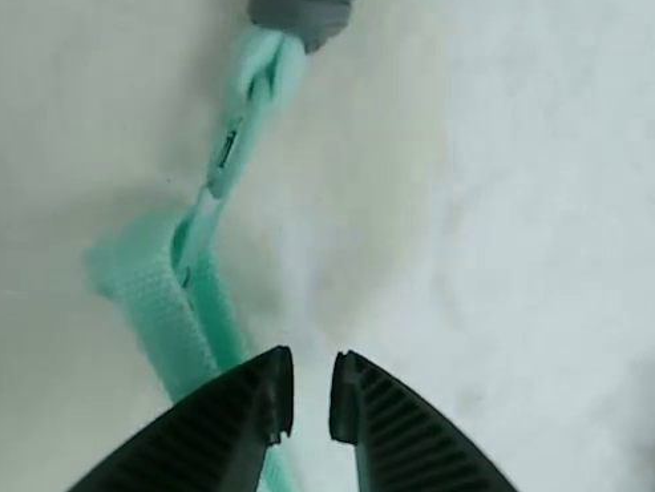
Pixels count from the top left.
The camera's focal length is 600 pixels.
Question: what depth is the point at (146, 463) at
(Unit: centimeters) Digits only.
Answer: 9.4

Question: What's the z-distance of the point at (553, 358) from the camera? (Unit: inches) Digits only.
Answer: 5.5

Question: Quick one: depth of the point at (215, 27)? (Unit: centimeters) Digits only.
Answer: 11.6

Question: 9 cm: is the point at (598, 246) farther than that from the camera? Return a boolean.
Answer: true

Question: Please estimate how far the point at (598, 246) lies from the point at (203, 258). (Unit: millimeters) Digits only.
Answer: 85

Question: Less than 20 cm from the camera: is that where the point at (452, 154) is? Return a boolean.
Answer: true

